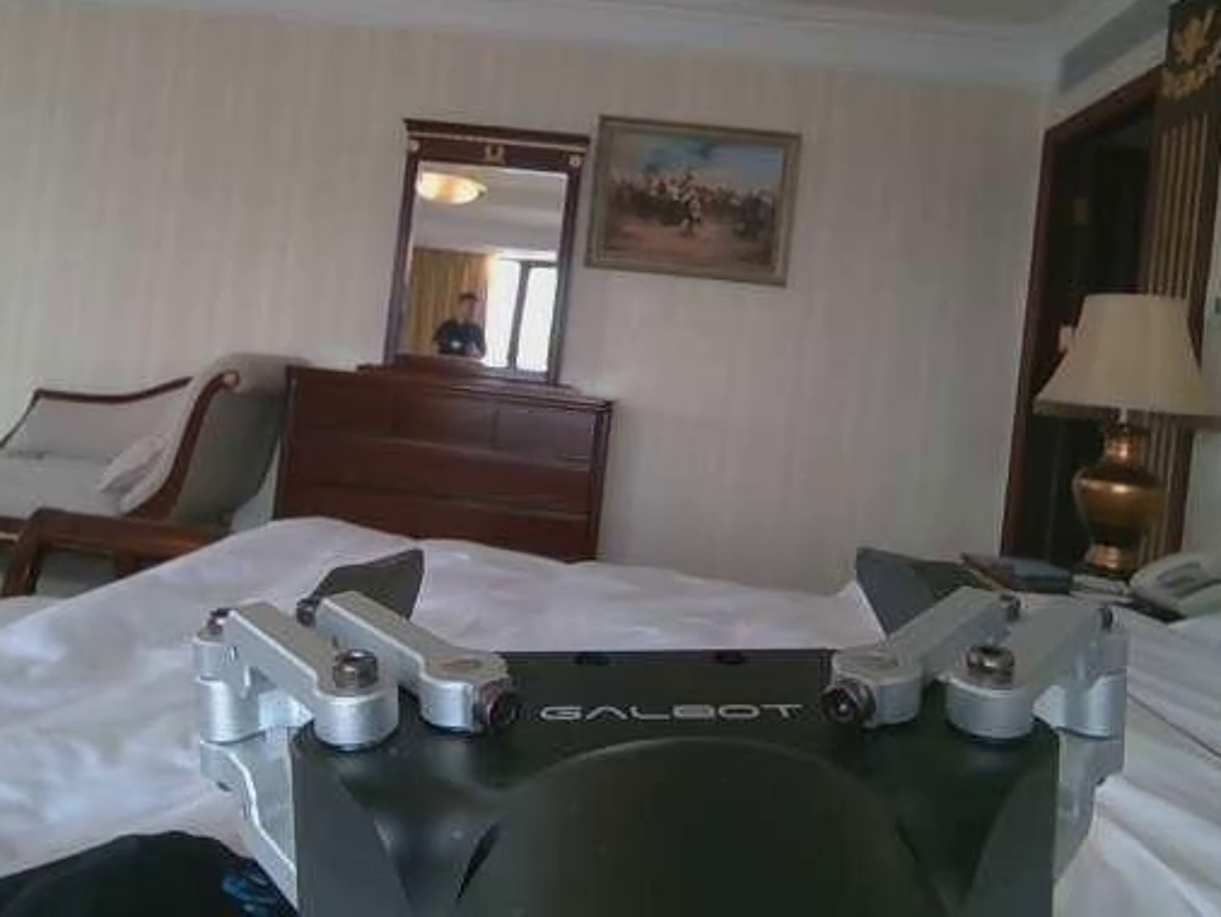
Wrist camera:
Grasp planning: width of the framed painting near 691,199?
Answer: 76.5 cm.
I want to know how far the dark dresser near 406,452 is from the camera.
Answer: 327.0 cm.
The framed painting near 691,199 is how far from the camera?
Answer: 369.2 cm.
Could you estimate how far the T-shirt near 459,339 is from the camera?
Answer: 370.7 cm.
